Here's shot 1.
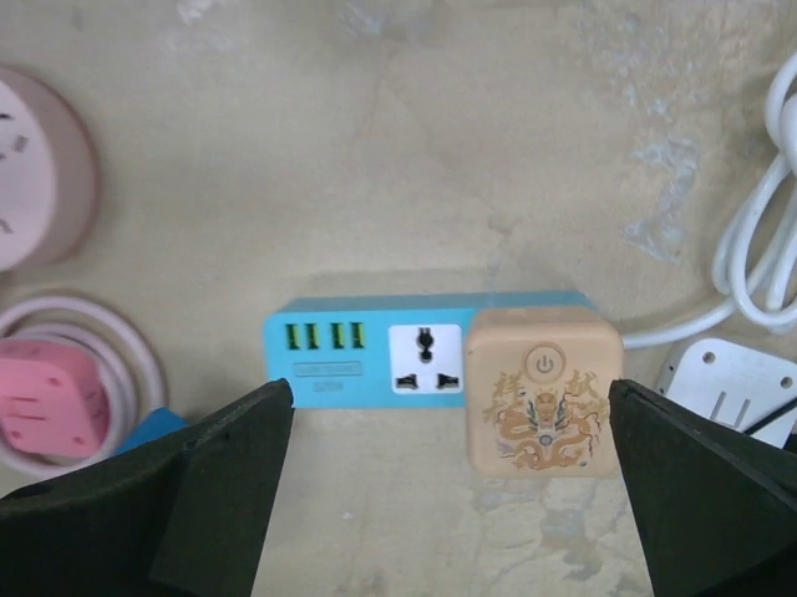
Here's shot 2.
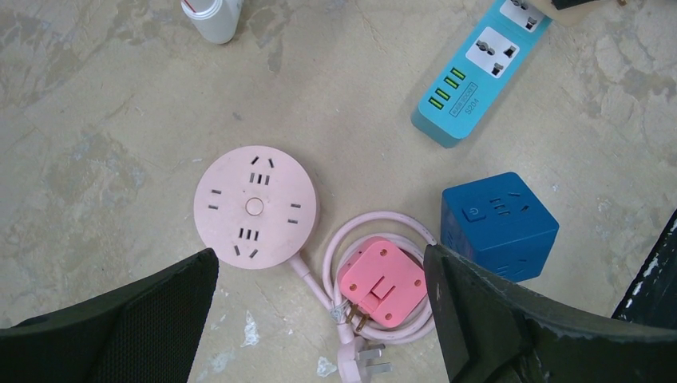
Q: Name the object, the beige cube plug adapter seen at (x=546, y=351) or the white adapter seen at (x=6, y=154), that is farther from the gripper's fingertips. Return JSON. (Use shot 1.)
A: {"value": "white adapter"}
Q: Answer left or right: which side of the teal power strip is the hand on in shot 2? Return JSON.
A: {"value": "left"}
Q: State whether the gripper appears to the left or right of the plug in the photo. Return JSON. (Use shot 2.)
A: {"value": "left"}
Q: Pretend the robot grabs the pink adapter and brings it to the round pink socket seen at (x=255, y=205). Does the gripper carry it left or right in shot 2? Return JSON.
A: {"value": "left"}
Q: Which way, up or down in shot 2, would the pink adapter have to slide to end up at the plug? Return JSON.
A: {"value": "down"}
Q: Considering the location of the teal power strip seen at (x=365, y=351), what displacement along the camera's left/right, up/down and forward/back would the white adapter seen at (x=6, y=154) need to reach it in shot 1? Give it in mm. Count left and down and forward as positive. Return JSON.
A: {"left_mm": -165, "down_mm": 91, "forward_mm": 8}
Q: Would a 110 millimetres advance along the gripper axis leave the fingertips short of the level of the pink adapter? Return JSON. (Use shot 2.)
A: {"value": false}
